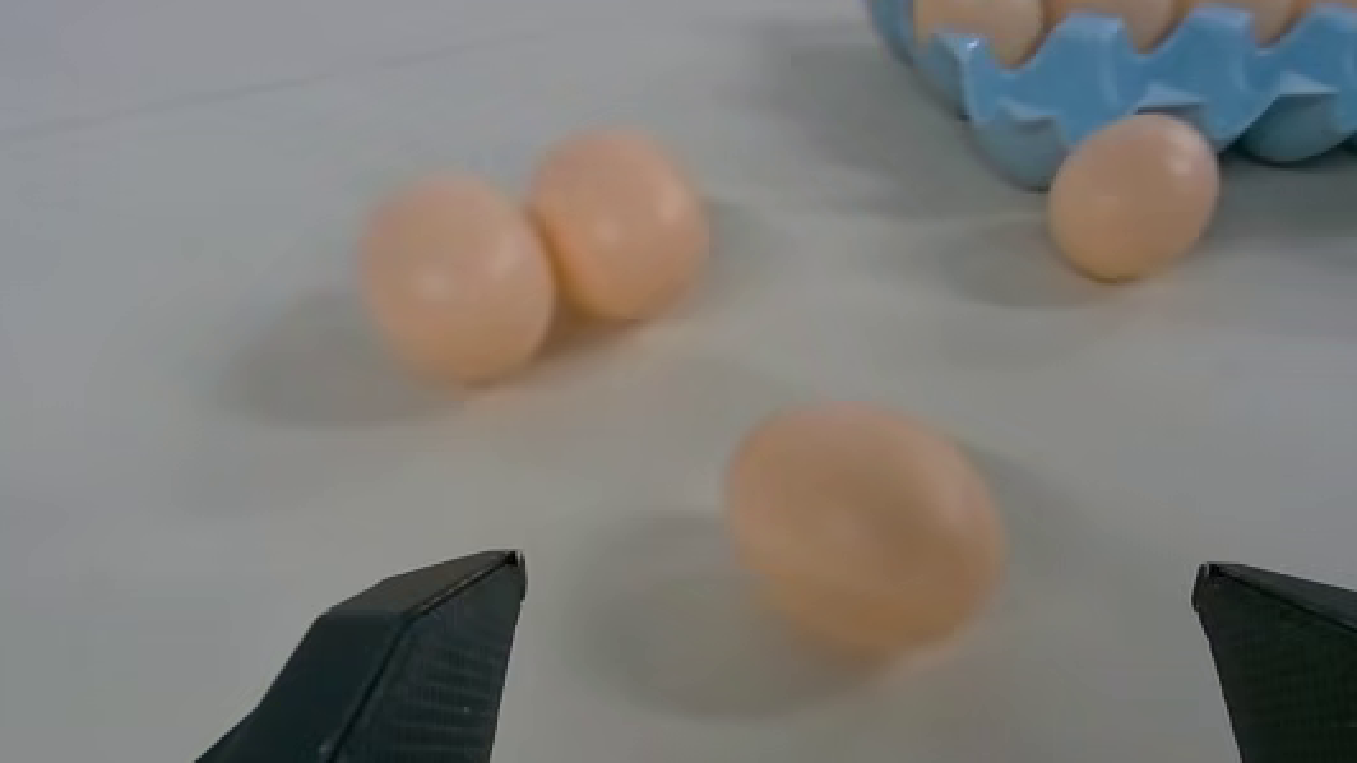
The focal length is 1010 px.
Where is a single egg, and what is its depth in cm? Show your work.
Position in the image: (863, 524)
Edges: (730, 532), (1003, 532)
Apparent span = 1003 - 730 = 273 px
Actual span ~ 4.3 cm
Distance from the camera = focal length * actual span / apparent span = 1010 * 4.3 / 273 = 15.9 cm
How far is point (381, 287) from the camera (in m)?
0.20
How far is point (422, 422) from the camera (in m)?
0.21
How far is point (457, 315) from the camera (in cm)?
19.8
